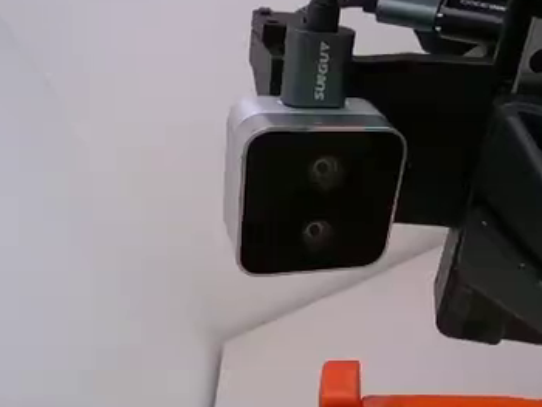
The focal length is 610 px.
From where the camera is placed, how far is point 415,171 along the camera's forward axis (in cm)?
16.9

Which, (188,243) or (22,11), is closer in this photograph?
(22,11)

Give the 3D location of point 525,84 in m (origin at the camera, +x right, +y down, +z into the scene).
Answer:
(0.064, -0.030, 0.145)

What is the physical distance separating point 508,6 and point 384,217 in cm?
6.1

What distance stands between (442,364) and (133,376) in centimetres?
37.5

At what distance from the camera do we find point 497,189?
0.435 ft

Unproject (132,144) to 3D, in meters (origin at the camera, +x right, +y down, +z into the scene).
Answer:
(-0.196, -0.084, 0.908)

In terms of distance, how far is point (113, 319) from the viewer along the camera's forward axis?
77.8 cm

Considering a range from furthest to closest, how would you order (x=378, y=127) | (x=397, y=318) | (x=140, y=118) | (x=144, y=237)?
(x=144, y=237) > (x=140, y=118) > (x=397, y=318) > (x=378, y=127)

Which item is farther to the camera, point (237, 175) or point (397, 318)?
point (397, 318)

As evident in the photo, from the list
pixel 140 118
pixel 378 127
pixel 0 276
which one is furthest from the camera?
pixel 140 118

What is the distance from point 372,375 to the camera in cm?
75.7

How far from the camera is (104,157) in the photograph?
35.99 inches

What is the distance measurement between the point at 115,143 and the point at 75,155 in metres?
0.06

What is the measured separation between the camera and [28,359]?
607 millimetres

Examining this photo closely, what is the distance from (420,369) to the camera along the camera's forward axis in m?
0.72

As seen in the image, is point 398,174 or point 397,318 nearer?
point 398,174

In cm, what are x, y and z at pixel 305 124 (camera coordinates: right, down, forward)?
(0.8, -1.8, 14.2)

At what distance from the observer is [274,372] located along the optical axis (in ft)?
2.87

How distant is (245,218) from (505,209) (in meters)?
0.06

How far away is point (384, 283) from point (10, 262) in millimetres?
533

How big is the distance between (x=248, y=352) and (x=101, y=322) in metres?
0.28

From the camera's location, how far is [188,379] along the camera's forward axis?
0.87 meters
